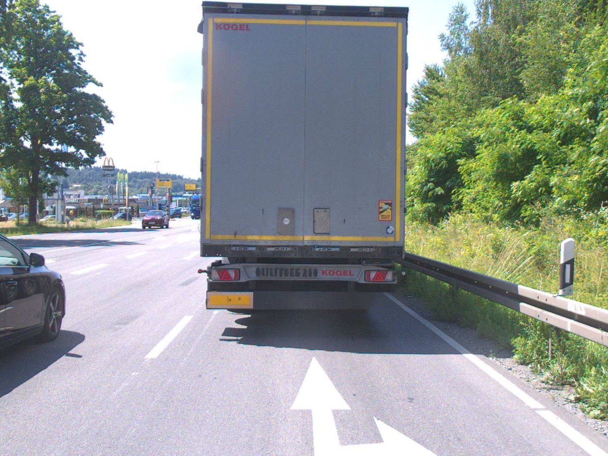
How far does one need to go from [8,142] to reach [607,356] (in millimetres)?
53740

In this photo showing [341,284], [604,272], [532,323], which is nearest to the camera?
[532,323]

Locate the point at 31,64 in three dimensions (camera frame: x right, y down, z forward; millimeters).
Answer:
(-21934, -12541, 54316)

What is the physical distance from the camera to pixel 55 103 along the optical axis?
49.9 metres

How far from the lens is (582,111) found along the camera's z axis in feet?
52.4

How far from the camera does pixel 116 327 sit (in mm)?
9133

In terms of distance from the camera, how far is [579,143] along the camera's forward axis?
19.5 meters

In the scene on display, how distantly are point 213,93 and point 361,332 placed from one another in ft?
11.3

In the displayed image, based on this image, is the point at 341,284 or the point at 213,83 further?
the point at 341,284

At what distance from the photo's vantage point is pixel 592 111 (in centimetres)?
1612

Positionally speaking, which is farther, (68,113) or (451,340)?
(68,113)

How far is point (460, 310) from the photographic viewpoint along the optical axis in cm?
1023

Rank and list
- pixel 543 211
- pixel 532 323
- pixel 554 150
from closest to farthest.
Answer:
pixel 532 323
pixel 543 211
pixel 554 150

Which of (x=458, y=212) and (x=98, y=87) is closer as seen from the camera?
(x=458, y=212)

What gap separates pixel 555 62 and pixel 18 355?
67.6ft

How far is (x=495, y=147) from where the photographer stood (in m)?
21.4

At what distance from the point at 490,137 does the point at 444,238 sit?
4670 mm

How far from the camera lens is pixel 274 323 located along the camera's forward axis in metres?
9.63

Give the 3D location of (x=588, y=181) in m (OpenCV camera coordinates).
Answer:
(6.60, -1.03, 15.59)

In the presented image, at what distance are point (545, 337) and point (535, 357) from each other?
228 millimetres

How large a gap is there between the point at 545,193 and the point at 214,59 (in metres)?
13.9

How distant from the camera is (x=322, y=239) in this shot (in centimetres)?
829

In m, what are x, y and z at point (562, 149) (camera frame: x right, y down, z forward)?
(7.37, -2.12, 19.10)
